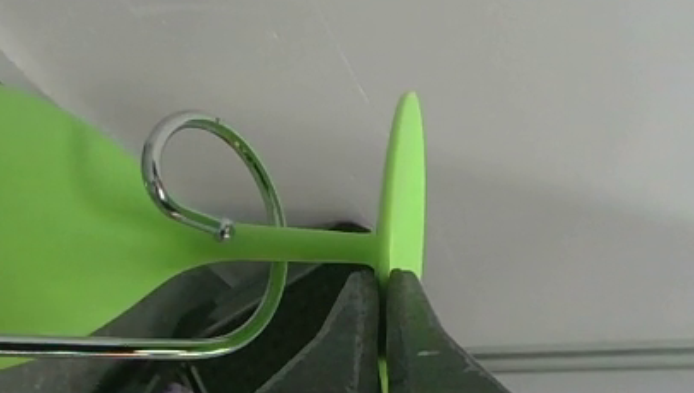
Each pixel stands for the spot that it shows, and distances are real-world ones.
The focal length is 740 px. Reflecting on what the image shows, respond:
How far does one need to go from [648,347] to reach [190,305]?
548mm

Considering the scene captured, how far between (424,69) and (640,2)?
0.503 feet

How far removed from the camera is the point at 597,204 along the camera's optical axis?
64.7 cm

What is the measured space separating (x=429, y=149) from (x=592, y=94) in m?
0.141

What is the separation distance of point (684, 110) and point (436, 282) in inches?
13.81

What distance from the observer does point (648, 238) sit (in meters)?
0.683

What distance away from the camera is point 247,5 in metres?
0.502

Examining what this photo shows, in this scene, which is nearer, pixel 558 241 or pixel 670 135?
pixel 670 135

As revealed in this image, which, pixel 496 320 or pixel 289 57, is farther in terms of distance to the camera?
pixel 496 320

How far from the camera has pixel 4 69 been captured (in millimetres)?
549

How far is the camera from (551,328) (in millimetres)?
875

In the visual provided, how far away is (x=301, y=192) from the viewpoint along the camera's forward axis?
685mm

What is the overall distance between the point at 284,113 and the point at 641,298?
450mm

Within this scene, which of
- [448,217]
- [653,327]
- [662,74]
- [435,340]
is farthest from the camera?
[653,327]

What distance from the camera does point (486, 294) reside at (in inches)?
32.22

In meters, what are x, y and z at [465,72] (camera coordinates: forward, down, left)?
(0.529, -0.089, -0.086)

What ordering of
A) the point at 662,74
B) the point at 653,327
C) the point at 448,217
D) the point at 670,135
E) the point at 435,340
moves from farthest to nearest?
the point at 653,327
the point at 448,217
the point at 670,135
the point at 662,74
the point at 435,340

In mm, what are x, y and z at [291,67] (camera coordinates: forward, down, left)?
(547, -95, 40)

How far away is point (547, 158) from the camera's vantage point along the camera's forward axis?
599mm

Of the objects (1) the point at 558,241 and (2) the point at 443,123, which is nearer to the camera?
(2) the point at 443,123

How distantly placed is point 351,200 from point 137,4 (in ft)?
0.868

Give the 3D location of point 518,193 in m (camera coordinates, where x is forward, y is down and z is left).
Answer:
(0.648, -0.002, -0.153)

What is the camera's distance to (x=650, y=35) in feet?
1.568
